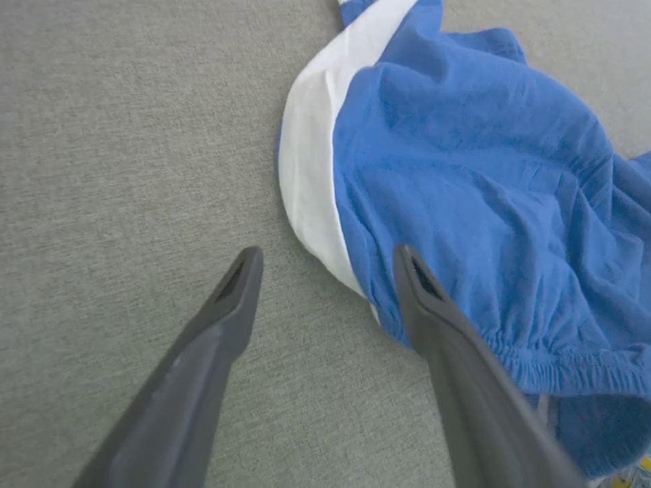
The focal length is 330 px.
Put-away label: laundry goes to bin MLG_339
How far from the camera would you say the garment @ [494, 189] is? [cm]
~17.7 cm.
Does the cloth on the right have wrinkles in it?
Yes, it is wrinkled
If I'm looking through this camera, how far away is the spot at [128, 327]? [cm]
~12.6 cm.
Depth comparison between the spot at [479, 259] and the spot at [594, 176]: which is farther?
The spot at [594, 176].
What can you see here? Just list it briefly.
Blue and white garment, grey surface, two gripper fingers
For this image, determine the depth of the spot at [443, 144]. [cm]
~18.0 cm.
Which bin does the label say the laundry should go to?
The label says the laundry goes to bin MLG_339.
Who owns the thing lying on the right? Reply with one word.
Unknown
